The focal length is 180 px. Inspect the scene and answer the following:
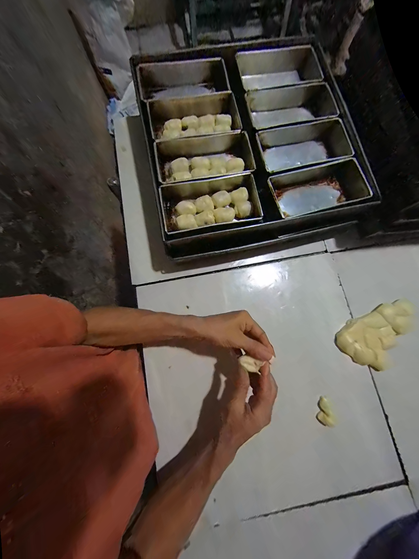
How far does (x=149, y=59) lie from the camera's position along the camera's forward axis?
0.414m

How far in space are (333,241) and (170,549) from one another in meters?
0.640

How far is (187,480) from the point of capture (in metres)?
0.289

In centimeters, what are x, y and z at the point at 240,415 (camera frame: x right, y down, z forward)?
(4.9, 21.2, 28.0)

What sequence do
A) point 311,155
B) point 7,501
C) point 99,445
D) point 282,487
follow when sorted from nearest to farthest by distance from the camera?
point 7,501, point 99,445, point 282,487, point 311,155

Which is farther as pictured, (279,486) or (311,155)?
(311,155)

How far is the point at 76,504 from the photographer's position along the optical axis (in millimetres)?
263

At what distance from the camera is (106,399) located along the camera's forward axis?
0.346m

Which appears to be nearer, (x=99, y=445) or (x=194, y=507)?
(x=194, y=507)

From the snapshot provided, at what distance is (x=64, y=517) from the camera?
25.0 centimetres

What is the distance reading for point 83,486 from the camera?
0.276 m

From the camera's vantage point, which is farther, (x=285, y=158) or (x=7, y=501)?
(x=285, y=158)

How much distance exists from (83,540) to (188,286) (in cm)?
40.8

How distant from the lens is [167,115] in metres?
0.424

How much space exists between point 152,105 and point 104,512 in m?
0.744

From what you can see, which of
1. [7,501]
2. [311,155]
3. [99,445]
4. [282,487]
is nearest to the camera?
[7,501]

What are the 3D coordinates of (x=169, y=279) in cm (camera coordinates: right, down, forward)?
(-9.9, 0.0, 44.4)

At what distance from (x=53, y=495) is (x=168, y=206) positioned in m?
0.513

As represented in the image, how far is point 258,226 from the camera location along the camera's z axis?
1.159 ft

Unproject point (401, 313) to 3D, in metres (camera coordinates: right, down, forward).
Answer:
(0.440, 0.079, 0.412)

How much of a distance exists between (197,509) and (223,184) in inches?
22.57

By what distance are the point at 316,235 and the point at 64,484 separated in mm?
680

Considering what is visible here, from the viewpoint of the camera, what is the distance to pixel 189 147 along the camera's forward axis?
0.415 m
